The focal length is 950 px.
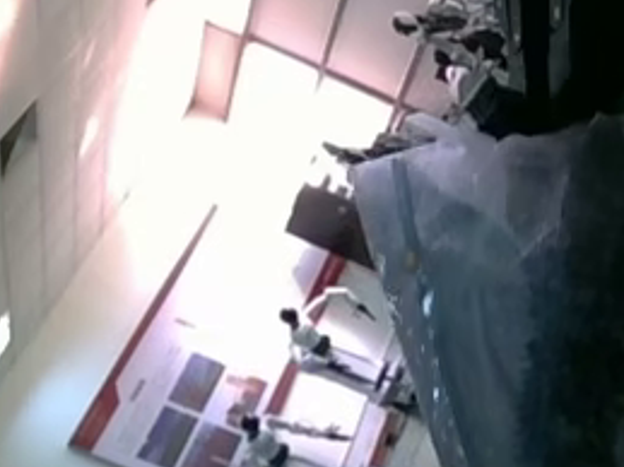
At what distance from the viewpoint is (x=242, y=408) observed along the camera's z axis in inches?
321.58

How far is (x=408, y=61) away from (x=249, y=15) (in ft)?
5.085

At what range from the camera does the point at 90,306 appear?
859.7cm

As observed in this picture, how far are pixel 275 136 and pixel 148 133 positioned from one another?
119.1cm

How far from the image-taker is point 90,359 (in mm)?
8348

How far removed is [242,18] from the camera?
9.045 metres

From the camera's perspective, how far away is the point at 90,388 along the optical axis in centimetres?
821.7

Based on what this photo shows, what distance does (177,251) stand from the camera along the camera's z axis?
8.949 m

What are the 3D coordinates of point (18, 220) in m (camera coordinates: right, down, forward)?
(-2.110, -0.094, 7.420)

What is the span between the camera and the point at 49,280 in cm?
837.8

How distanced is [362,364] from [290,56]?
3028mm

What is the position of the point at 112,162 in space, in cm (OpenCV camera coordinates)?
(-169.7, -61.6, 868.7)

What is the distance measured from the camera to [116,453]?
26.047 feet

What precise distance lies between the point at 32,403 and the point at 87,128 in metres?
2.262

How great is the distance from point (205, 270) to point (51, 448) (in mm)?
1974

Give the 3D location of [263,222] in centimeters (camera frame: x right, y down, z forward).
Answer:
(-42.1, -9.9, 910.9)

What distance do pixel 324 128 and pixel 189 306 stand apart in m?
2.166

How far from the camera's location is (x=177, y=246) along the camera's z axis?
353.59 inches
